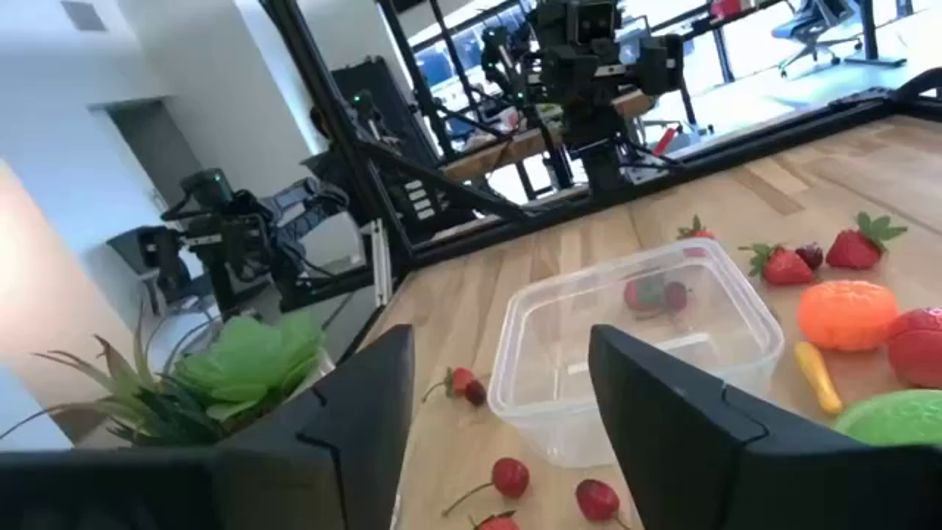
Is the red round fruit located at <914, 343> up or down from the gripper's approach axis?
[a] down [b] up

a

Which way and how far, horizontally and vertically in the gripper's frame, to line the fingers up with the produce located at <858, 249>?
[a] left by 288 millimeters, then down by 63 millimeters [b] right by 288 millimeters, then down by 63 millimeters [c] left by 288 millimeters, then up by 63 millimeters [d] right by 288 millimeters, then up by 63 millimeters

b

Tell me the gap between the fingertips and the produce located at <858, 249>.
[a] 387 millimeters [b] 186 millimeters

a

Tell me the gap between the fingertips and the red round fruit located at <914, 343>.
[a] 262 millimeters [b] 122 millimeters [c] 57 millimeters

a

